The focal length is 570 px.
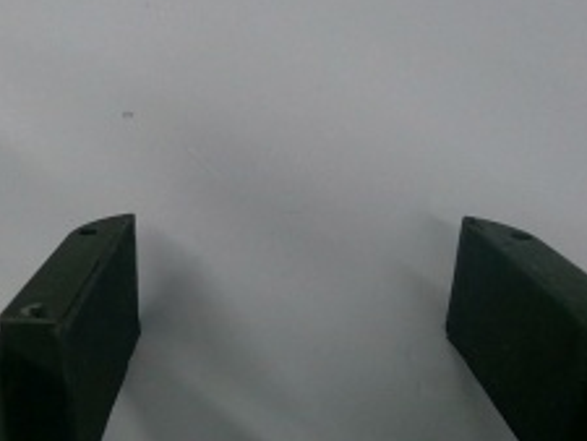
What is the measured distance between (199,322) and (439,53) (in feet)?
0.280

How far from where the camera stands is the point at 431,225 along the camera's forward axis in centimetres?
11.7

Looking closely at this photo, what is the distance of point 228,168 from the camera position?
0.119m

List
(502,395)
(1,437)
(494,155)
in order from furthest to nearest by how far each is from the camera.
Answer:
1. (494,155)
2. (502,395)
3. (1,437)

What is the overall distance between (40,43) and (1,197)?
42 millimetres

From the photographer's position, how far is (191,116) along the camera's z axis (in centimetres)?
12.5

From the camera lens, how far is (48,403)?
60mm

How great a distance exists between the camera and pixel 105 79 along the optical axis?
0.128 metres

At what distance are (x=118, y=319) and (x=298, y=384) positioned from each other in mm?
37

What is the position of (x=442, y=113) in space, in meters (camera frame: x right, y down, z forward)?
(0.033, -0.024, 0.130)

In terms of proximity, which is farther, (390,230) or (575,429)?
(390,230)

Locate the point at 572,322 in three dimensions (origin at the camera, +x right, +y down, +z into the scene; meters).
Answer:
(0.031, 0.011, 0.067)

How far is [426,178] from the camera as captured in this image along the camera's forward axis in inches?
4.80

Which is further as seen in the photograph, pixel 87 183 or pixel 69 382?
pixel 87 183

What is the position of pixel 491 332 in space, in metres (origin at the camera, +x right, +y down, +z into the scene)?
(0.027, 0.016, 0.082)

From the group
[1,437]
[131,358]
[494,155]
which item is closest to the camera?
[1,437]

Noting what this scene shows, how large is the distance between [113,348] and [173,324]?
0.028m

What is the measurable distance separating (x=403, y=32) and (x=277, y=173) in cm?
5.1

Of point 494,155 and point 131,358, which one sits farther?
point 494,155

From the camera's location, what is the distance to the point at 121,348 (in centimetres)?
7.9

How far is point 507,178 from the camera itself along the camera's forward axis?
12.4 centimetres

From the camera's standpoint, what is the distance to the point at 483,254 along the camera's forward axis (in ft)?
0.276
